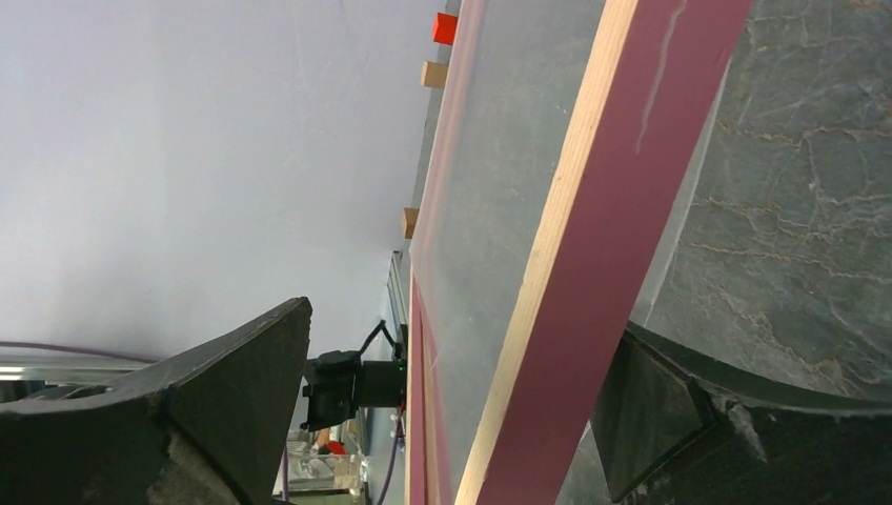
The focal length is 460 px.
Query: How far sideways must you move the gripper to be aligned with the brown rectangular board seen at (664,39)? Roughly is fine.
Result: Right by 0.04 m.
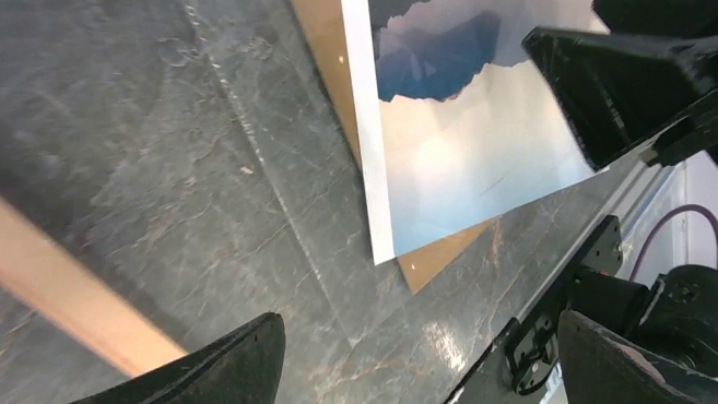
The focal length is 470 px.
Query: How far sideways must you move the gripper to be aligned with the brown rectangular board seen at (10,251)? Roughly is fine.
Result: Left by 0.12 m.
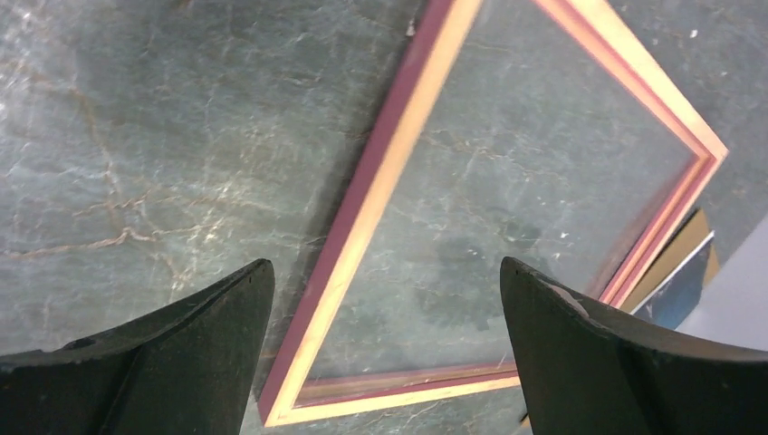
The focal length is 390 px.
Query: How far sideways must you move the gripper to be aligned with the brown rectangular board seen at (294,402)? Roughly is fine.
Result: Left by 0.07 m.
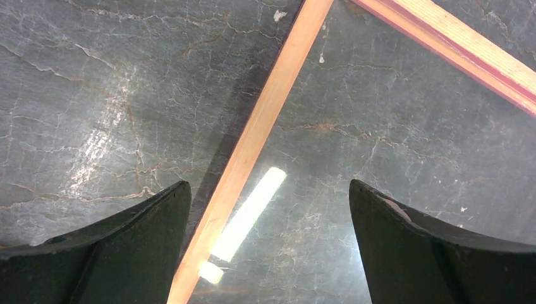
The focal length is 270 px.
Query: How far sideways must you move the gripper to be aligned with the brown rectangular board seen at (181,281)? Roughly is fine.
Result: Left by 0.07 m.
